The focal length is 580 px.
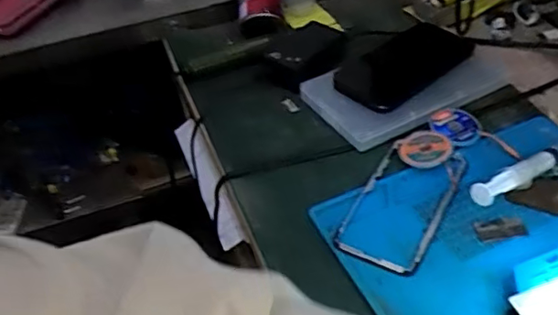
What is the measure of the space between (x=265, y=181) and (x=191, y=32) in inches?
10.35

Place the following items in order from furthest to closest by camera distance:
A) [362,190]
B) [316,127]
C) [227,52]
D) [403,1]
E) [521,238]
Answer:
[403,1]
[227,52]
[316,127]
[362,190]
[521,238]

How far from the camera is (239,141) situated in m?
0.542

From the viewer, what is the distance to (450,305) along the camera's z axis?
40.4 centimetres

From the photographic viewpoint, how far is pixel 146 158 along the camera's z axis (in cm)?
86.1

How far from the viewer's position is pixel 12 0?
68.7cm

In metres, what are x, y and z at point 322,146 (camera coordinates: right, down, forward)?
(0.040, -0.010, 0.536)

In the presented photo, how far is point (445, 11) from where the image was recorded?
65.4 centimetres

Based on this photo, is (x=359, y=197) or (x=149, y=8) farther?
(x=149, y=8)

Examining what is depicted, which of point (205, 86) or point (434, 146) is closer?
point (434, 146)

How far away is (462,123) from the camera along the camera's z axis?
530 millimetres

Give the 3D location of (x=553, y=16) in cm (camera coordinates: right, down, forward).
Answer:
(32.0, -16.3, 66.9)

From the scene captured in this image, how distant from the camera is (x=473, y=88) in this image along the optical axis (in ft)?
1.862

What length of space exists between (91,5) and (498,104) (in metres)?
0.504

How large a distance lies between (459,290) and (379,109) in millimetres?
193

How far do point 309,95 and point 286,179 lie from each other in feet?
0.343

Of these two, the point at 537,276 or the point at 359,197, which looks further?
the point at 359,197

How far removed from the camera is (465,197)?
47.4cm

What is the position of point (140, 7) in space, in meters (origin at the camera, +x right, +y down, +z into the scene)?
(-0.172, -0.186, 0.714)

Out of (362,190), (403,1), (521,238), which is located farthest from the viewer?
(403,1)

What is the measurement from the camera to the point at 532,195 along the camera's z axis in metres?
0.467

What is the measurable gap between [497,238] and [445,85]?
0.173 m

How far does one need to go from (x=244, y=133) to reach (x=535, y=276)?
277 millimetres
